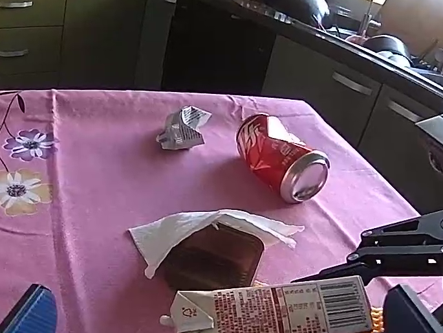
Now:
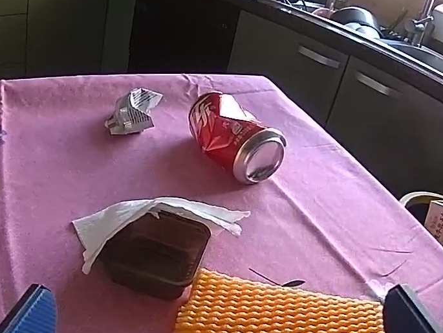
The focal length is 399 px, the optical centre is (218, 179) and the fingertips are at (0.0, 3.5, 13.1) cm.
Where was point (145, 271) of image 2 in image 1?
[204, 279]
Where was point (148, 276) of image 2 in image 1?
[206, 284]
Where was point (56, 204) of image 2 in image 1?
[112, 212]
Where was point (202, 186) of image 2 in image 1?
[250, 203]
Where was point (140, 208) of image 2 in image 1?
[203, 219]
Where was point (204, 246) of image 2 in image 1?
[257, 258]
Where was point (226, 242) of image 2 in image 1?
[275, 256]
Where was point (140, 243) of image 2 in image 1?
[195, 252]
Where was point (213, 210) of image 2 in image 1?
[271, 223]
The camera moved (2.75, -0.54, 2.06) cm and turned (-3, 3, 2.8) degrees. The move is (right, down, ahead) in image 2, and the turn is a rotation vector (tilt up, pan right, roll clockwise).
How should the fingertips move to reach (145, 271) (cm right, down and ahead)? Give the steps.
Same point in image 1: (204, 279)
Lens distortion: small
With the camera's turn undone = (204, 279) rotated by (3, -3, -2.8) degrees = (188, 258)
Shift in x = 188 - 145 = 43 px
Pixels from centre = 188 - 218 = -30 px
Depth = (focal length * move right - pixels from centre * move ahead) / shift = (399 * 2.75 - (-30) * 2.06) / 43 = (1097.25 - (-61.8)) / 43 = 1159.05 / 43 = 27.0 cm
Right of the camera ≈ -5.1 cm
Down from the camera ≈ 6.4 cm
From the fingertips = (right, down, depth) - fingertips = (-5.1, 6.4, 27.0) - (0.0, 3.5, 13.1) = (-5.1, 2.9, 13.9) cm
Would the fingertips close on that exact spot? no
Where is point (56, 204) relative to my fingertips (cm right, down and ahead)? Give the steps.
Same point in image 1: (112, 212)
Lens distortion: too large to triangulate
Estimated depth ≈ 32.4 cm
Right of the camera ≈ -14.0 cm
Down from the camera ≈ 2.1 cm
From the fingertips = (right, down, depth) - fingertips = (-14.0, 2.1, 32.4) - (0.0, 3.5, 13.1) = (-14.0, -1.4, 19.3) cm
Would the fingertips close on that exact spot? no
